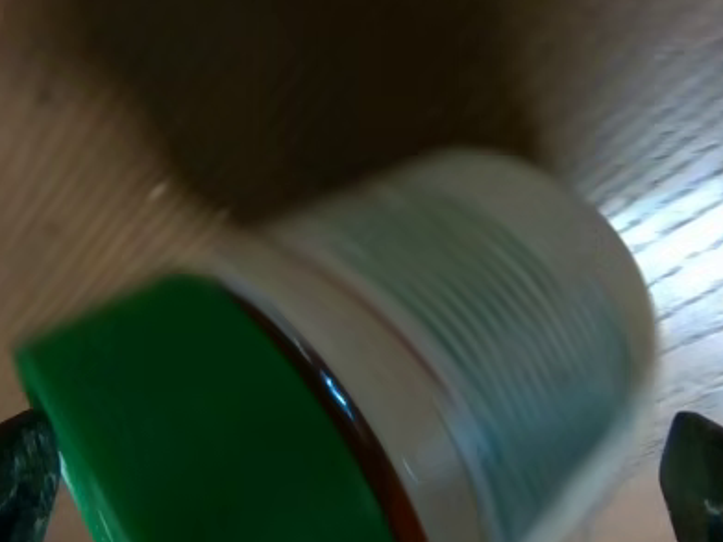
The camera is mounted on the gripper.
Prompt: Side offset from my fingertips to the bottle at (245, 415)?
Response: 1.5 cm to the left.

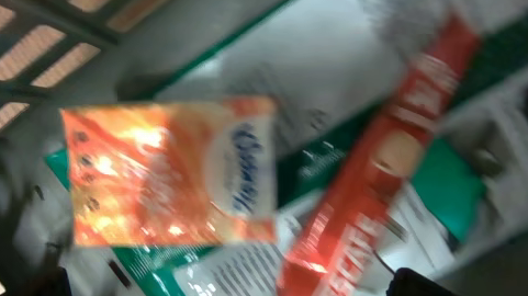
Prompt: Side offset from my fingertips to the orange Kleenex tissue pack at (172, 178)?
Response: 1.7 cm to the left.

